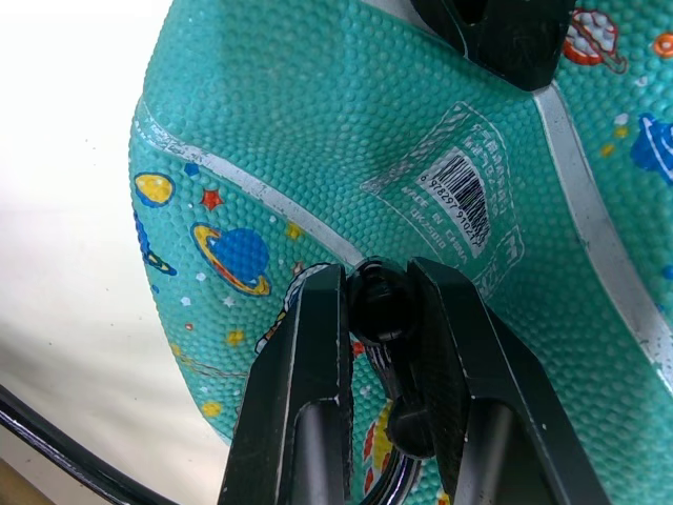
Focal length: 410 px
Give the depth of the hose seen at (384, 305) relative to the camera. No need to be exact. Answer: Roughly 0.09 m.
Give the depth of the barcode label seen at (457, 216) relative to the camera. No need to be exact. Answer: Roughly 0.11 m.
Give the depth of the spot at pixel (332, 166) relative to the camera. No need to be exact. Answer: Roughly 0.11 m.
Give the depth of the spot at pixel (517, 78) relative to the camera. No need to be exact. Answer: Roughly 0.09 m.
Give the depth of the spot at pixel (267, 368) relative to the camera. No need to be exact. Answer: Roughly 0.07 m.
